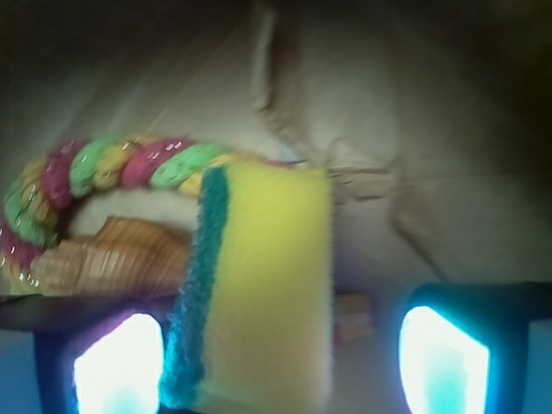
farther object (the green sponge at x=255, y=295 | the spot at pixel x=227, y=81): The spot at pixel x=227, y=81.
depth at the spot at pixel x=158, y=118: 0.107 m.
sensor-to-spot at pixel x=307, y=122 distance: 0.101 m.
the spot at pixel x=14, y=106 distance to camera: 0.115 m.
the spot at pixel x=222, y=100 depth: 0.106 m.
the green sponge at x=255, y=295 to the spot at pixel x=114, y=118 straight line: 0.087 m.
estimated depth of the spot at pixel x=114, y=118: 0.109 m.
